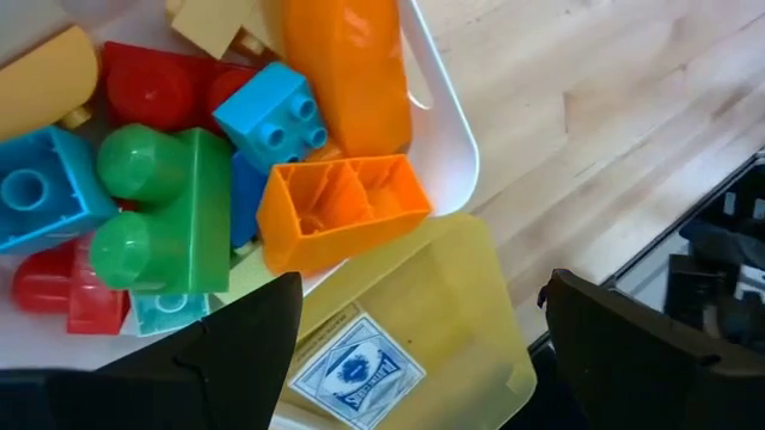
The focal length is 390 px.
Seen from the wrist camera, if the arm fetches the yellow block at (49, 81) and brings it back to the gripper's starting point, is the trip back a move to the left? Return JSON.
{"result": "no"}

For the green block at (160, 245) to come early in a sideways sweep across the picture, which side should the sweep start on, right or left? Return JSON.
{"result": "left"}

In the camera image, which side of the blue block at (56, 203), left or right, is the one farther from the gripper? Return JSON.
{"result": "left"}

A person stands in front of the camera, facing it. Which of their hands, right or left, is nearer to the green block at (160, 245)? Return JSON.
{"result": "right"}

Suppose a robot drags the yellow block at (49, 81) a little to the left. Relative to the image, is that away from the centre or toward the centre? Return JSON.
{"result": "away from the centre"}

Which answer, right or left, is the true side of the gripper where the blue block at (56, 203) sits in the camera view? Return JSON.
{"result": "left"}

